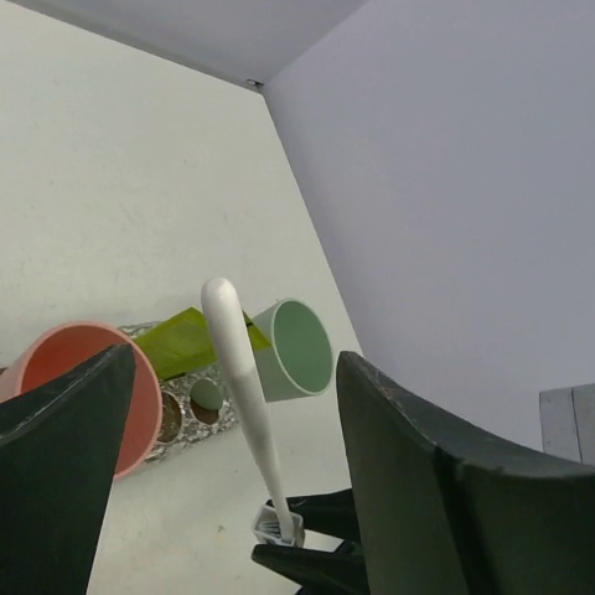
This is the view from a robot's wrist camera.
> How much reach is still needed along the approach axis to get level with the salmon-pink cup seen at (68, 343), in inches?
Around 3.1 in
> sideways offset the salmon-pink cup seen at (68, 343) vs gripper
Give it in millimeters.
Left: 102 mm
